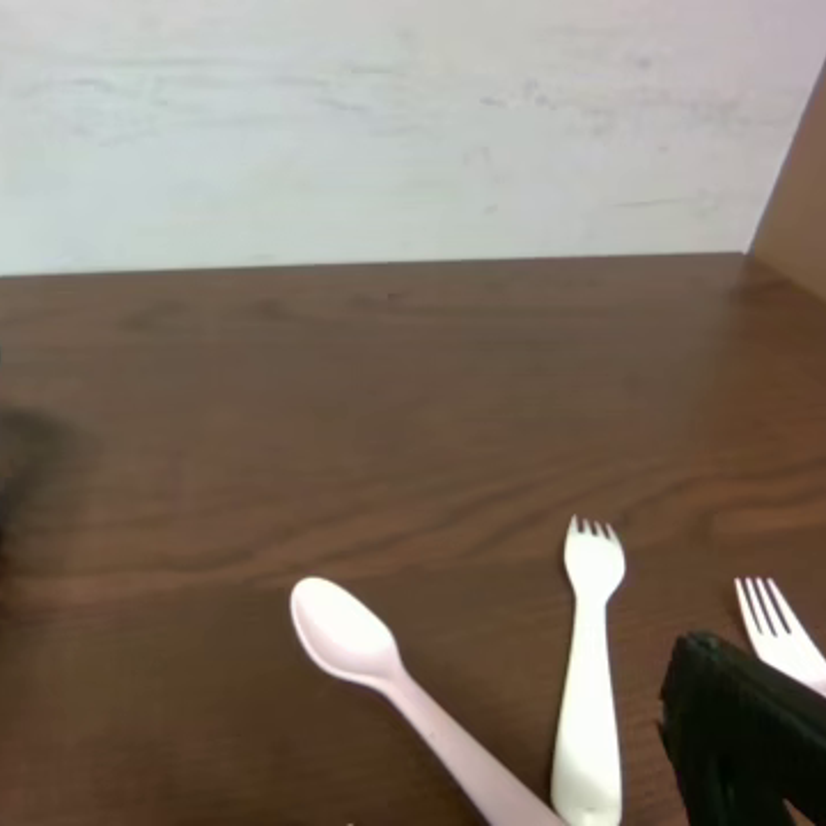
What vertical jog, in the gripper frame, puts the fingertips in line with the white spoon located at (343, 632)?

down: 12.8 centimetres

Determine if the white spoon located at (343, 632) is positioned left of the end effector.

nope

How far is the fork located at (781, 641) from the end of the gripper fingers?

around 28.7 centimetres

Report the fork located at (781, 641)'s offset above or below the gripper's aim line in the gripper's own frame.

down: 13.9 centimetres

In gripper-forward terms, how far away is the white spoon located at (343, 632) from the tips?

around 15.6 centimetres

